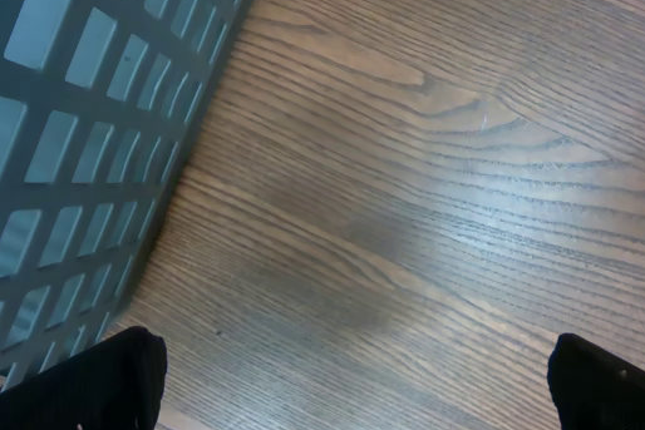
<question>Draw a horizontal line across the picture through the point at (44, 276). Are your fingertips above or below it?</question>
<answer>Below.</answer>
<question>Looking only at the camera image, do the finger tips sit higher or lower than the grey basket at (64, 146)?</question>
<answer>Lower.</answer>
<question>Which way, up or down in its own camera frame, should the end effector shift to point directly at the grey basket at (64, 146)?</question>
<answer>Up.</answer>
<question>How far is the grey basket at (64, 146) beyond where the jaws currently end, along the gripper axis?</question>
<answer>68 mm.</answer>
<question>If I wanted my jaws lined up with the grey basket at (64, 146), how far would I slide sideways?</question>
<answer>Left: 102 mm.</answer>
